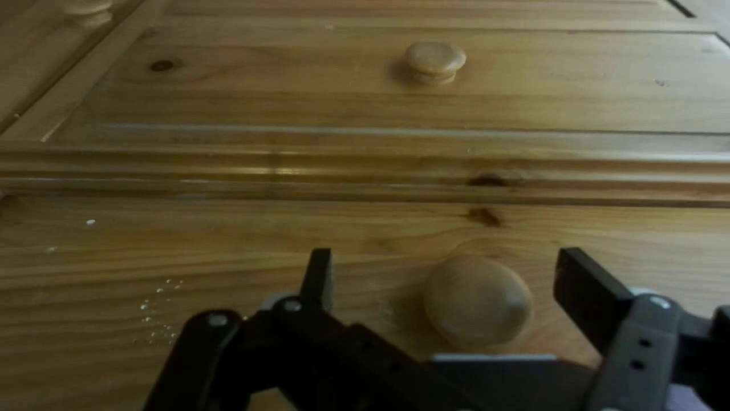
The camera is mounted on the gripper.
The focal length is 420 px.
<question>Estimate the camera's range to the point at column 624, row 291. Measure in inches.</question>
<answer>The depth of the point at column 624, row 291 is 5.0 inches.</answer>
<question>Estimate the camera's range to the knob at pixel column 478, row 301. Measure in inches.</question>
<answer>The depth of the knob at pixel column 478, row 301 is 7.2 inches.</answer>
<question>Estimate the camera's range to the point at column 286, row 97. Measure in inches.</question>
<answer>The depth of the point at column 286, row 97 is 12.1 inches.</answer>
<question>Estimate the camera's range to the point at column 658, row 250. Measure in inches.</question>
<answer>The depth of the point at column 658, row 250 is 8.6 inches.</answer>
